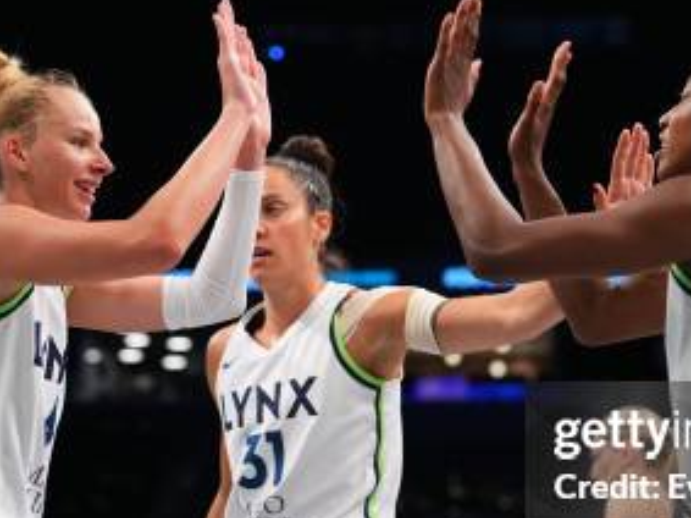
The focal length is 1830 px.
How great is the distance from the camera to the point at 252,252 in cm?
483

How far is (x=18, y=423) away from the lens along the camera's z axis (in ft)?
13.2

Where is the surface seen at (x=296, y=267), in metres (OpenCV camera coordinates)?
(-0.14, 0.02, 5.20)

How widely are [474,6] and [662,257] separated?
0.81 metres

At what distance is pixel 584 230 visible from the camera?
3.31m

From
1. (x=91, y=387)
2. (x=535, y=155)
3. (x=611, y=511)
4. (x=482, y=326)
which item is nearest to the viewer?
(x=535, y=155)

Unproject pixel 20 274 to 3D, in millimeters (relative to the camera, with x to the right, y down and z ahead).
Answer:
(-695, 34, 3944)

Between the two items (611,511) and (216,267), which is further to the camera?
(611,511)

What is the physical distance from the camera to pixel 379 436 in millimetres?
4922

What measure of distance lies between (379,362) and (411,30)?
19960mm

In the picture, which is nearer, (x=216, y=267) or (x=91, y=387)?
(x=216, y=267)

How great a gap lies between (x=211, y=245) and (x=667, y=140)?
1415 mm

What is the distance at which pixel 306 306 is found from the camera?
204 inches

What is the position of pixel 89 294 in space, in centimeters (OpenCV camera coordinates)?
(-67, 9, 479)

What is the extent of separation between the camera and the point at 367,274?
28312mm

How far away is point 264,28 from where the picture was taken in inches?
908

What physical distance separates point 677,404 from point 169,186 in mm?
1261

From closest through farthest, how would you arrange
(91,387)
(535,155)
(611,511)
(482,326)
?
(535,155) → (482,326) → (611,511) → (91,387)

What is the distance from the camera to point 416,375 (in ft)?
102

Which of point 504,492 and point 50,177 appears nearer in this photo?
point 50,177

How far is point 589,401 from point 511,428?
55.2 ft

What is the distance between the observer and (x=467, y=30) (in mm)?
3827

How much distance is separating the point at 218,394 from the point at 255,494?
0.46 metres
